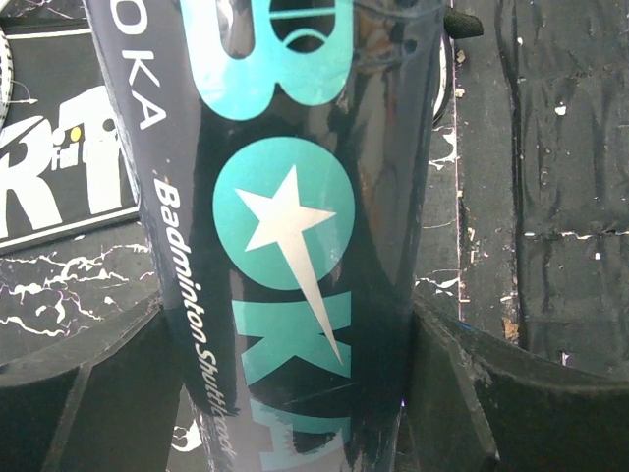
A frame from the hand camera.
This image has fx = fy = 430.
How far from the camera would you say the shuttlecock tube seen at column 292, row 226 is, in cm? 7.4 centimetres
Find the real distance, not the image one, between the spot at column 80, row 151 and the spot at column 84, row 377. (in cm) 31.5 centimetres
